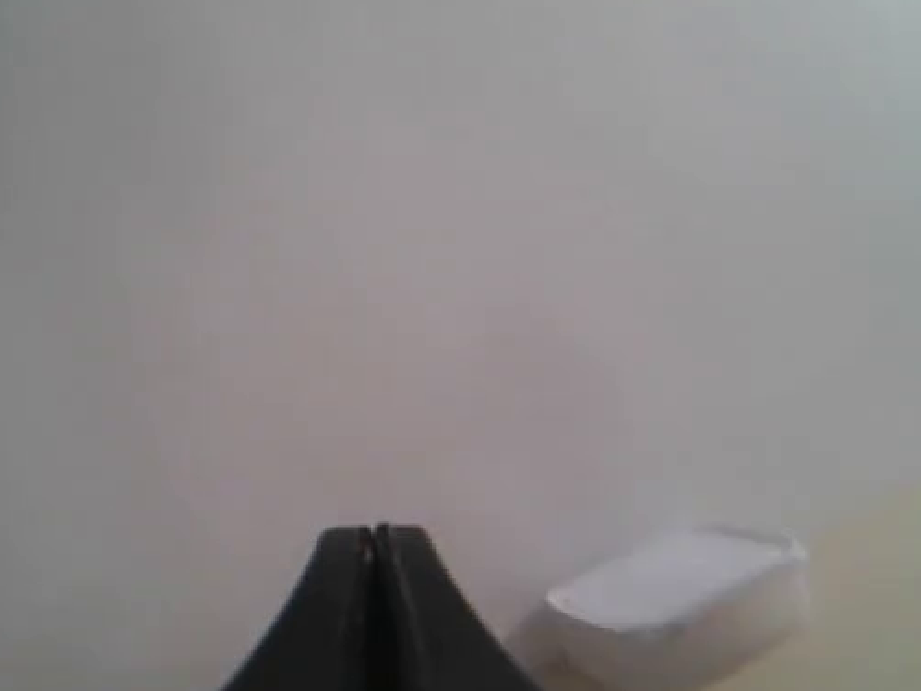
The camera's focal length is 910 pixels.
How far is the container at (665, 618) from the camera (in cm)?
70.7
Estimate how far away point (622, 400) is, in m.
0.80
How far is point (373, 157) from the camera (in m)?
0.71
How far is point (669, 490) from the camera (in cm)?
81.5
